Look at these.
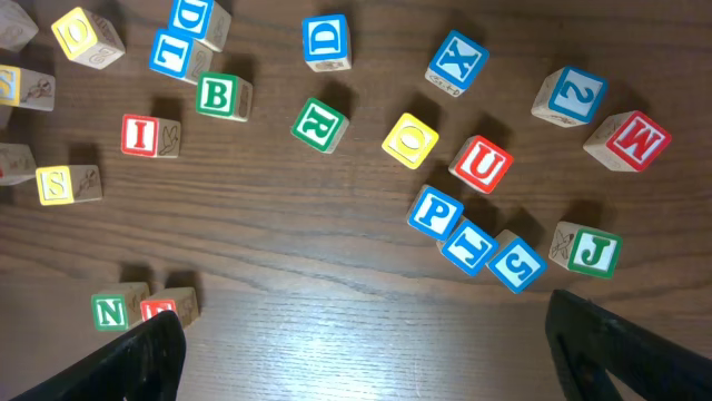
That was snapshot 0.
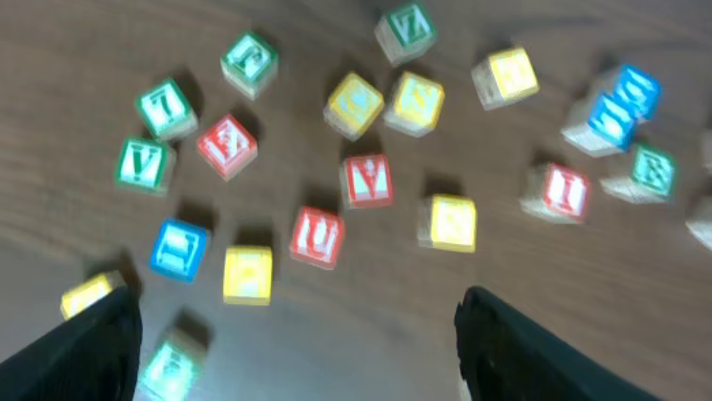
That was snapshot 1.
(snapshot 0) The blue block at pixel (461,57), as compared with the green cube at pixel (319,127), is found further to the right in the image.
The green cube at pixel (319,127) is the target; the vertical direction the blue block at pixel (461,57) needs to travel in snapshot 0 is down.
